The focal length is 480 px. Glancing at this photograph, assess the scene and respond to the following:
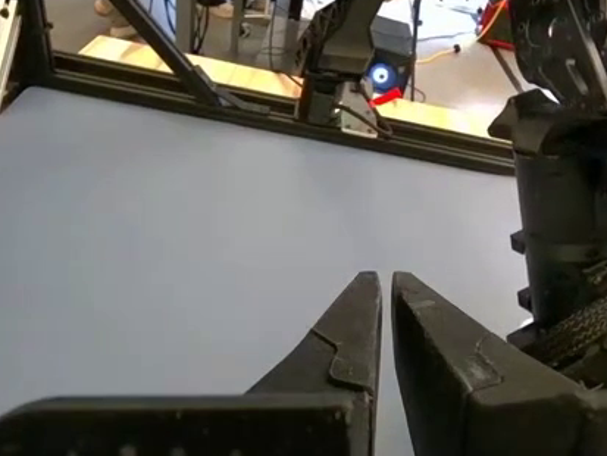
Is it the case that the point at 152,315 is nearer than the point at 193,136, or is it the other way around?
the point at 152,315

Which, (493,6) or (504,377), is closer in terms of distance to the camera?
(504,377)

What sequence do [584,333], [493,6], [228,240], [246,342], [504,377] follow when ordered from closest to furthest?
[504,377]
[584,333]
[246,342]
[228,240]
[493,6]

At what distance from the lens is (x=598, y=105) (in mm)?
195

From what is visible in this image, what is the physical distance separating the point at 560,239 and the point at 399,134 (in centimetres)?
47.3

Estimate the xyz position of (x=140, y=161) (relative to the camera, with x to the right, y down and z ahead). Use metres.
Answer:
(-0.183, -0.076, 0.559)

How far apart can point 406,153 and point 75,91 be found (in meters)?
0.440

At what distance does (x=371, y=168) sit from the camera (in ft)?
2.050

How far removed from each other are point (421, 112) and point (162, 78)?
0.396 m

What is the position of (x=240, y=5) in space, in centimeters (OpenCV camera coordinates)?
(-33.3, -119.0, 257.7)

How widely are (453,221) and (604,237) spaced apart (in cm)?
36.1

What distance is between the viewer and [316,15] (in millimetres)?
571

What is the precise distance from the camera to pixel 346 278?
475 millimetres

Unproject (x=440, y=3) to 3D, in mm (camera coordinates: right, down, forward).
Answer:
(1132, -1857, 3849)

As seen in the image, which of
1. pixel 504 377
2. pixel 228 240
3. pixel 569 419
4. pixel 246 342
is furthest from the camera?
pixel 228 240

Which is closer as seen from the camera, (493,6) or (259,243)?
(259,243)

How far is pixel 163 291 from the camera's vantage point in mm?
430

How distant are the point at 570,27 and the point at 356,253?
330mm

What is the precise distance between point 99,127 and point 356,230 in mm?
332

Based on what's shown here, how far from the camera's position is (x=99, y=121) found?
0.602m

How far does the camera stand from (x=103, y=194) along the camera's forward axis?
0.508m

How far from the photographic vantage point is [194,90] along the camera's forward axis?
622mm

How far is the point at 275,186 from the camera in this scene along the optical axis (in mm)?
565
